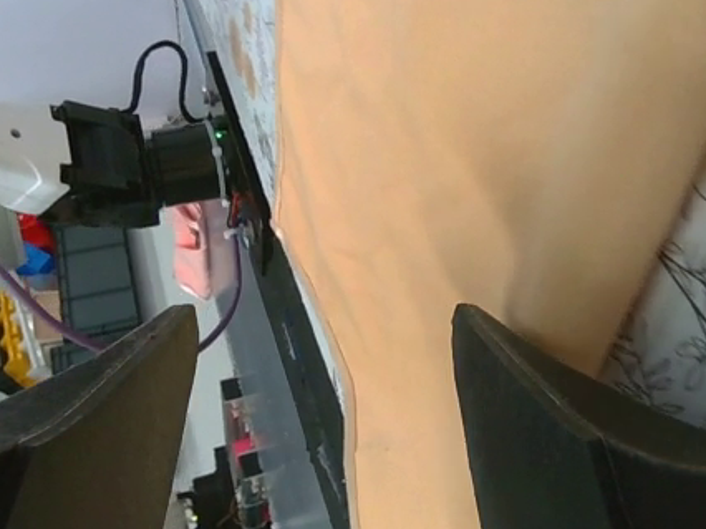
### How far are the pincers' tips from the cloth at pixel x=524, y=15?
That's about 7.8cm.

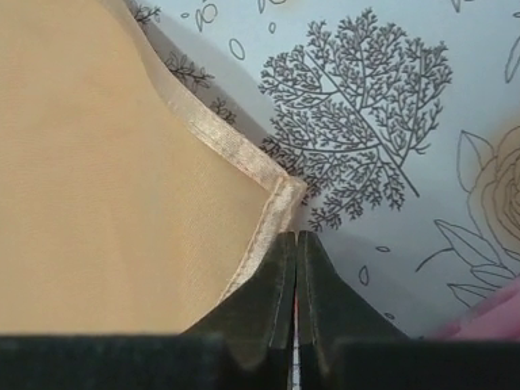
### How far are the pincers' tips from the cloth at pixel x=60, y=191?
That's about 10.6cm.

